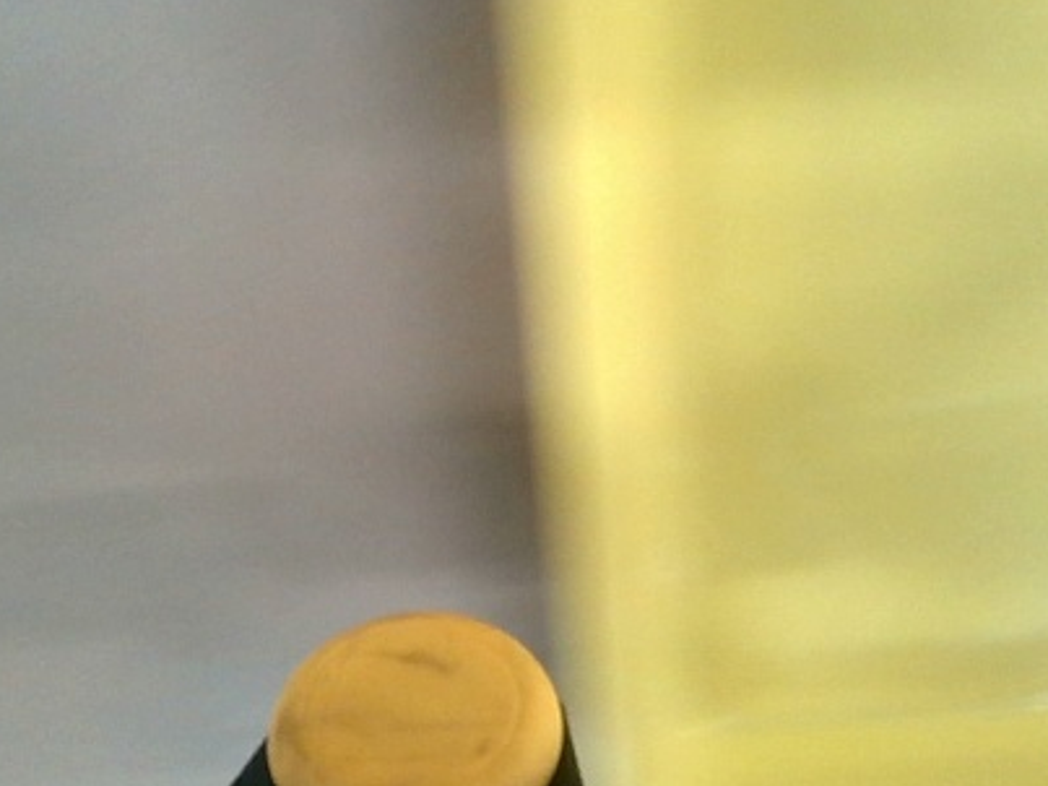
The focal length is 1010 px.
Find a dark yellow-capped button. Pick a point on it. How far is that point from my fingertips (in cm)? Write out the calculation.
Where the fingertips would meet: at (431, 761), depth ≈ 16.4 cm
Dark yellow-capped button: at (414, 740), depth ≈ 11.7 cm
Ahead = object depth − fingertip depth = 11.7 − 16.4 = -4.7 cm
Right of the fingertips ≈ 0.1 cm
Down from the fingertips ≈ -1.9 cm
Straight-line distance = √(ahead² + right² + down²) = √((-4.7)² + 0.1² + (-1.9)²) = 5.1 cm
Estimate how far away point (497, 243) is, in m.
0.188
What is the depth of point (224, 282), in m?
0.191
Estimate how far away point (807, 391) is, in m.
0.207
